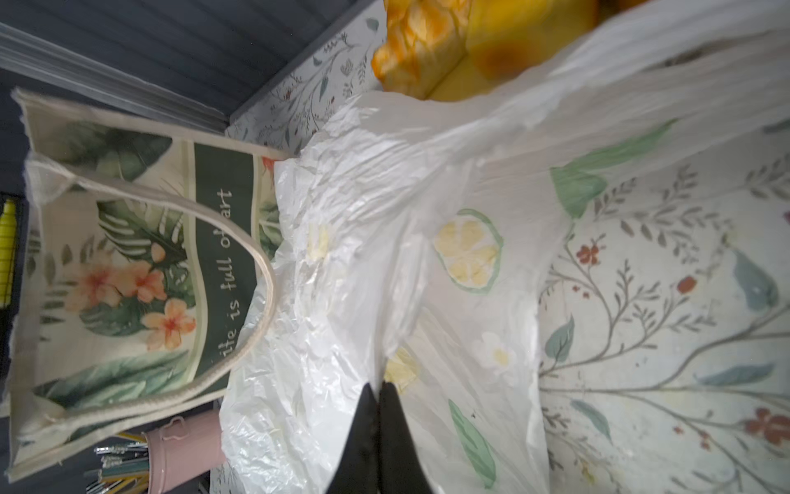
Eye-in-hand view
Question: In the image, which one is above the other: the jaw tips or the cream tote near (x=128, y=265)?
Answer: In the image, the cream tote near (x=128, y=265) is above the jaw tips.

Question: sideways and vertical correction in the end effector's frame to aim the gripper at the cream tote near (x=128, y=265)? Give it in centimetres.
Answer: It's 20.5cm left and 3.2cm down in the gripper's frame.

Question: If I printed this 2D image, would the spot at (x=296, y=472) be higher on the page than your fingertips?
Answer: No.

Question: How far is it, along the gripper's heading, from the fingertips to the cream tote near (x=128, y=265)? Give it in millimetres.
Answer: 135mm ahead.

